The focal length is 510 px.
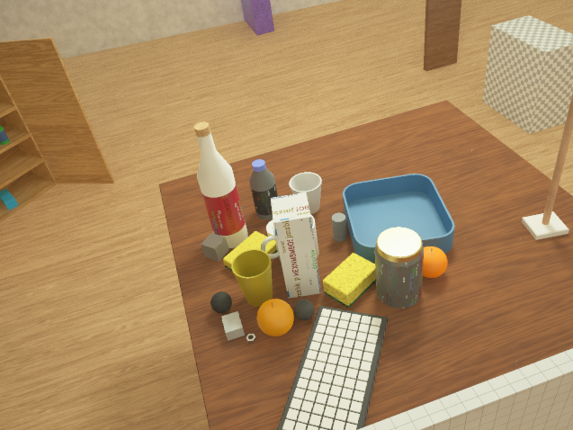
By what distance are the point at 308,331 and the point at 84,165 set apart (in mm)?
1913

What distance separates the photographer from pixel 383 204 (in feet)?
3.964

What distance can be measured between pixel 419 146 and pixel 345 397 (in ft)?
2.511

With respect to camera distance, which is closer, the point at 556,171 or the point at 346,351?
the point at 346,351

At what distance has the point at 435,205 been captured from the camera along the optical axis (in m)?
1.164

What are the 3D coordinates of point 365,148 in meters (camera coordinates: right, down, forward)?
(0.216, -0.180, 1.399)

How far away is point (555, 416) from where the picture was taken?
1.794 ft

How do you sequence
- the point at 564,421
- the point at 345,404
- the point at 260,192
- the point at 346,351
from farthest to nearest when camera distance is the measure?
the point at 260,192 > the point at 346,351 > the point at 345,404 > the point at 564,421

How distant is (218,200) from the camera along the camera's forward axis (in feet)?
3.534

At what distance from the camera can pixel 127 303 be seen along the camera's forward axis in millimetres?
1919

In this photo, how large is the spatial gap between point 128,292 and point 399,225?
121.6 cm

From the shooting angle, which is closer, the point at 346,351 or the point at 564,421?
the point at 564,421

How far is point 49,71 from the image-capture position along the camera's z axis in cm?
217.7

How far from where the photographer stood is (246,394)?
88.3 cm

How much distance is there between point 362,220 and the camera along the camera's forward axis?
1175mm

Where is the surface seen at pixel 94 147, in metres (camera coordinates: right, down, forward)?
(-0.918, -0.319, 2.420)

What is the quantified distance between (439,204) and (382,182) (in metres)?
0.143

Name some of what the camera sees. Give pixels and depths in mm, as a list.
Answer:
- jar (398, 267): 901 mm
- ball (221, 302): 999 mm
- block (215, 246): 1119 mm
- bottle (263, 189): 1167 mm
